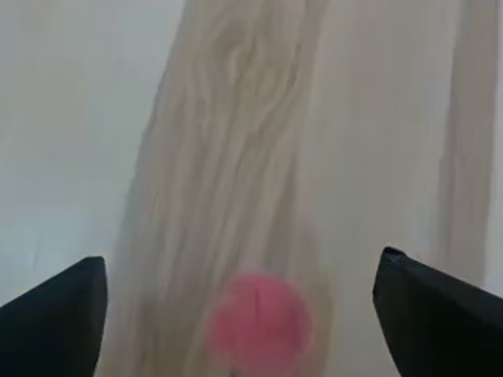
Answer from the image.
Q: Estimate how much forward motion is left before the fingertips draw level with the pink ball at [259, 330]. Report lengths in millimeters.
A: 20 millimeters
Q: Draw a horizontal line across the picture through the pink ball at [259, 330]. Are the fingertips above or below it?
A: above
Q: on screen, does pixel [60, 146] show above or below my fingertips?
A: above
